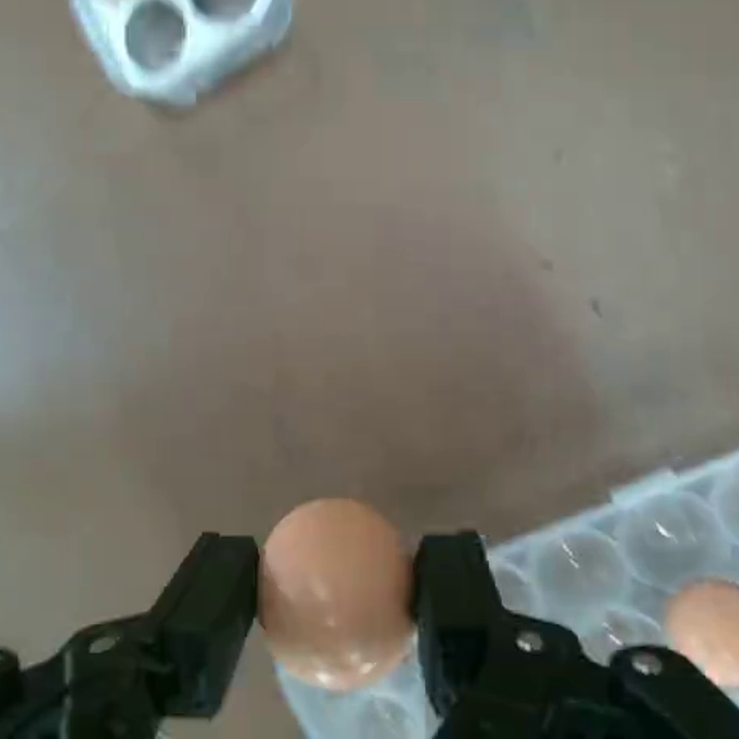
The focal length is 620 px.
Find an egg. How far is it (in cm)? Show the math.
Position in the image: (336, 564)
Endpoints: (336, 499), (336, 690)
Size in pixels = 690 - 499 = 191 px
Actual size ≈ 3.8 cm
Distance from the camera = focal length * actual size / size in pixels = 620 * 3.8 / 191 = 12.3 cm
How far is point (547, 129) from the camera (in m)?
0.31
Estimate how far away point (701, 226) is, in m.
0.30
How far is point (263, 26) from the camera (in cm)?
31.1
